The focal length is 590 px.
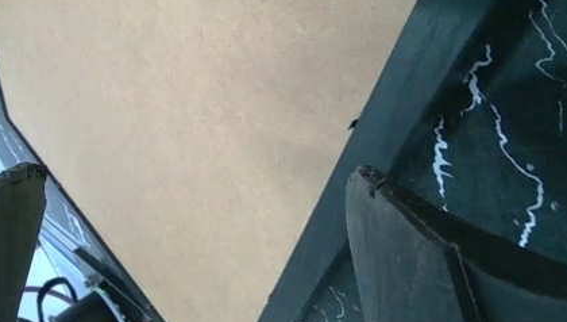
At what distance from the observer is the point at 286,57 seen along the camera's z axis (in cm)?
19.4

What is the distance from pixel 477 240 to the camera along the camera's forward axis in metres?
0.098

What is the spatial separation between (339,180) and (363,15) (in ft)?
0.219

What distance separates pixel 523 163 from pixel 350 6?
0.060 m

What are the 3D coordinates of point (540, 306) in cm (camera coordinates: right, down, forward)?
(2.7, 1.5, 6.6)

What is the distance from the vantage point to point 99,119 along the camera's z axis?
1.182 feet

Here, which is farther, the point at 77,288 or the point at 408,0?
the point at 77,288

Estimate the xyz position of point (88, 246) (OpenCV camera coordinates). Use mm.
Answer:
(-204, 89, 600)

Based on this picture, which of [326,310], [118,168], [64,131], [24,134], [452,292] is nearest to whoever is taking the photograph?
[452,292]

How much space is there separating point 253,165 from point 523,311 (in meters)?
0.183

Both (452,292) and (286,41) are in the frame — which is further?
(286,41)

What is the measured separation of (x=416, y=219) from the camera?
106 millimetres

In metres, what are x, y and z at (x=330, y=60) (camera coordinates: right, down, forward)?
(0.014, -0.031, 0.180)

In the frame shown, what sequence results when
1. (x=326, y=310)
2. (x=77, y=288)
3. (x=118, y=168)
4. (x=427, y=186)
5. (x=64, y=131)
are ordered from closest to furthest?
(x=427, y=186) < (x=326, y=310) < (x=118, y=168) < (x=64, y=131) < (x=77, y=288)

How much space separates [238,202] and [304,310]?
6.1 cm

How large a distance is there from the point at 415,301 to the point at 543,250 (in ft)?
0.246

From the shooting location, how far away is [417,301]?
102 millimetres

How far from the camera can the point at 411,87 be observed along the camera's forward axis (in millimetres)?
164

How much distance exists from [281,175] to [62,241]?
53.8 centimetres

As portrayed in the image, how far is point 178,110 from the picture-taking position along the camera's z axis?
272mm

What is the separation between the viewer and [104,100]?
33.9cm

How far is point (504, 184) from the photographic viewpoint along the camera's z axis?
16.0 cm

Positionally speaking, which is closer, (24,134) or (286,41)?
(286,41)
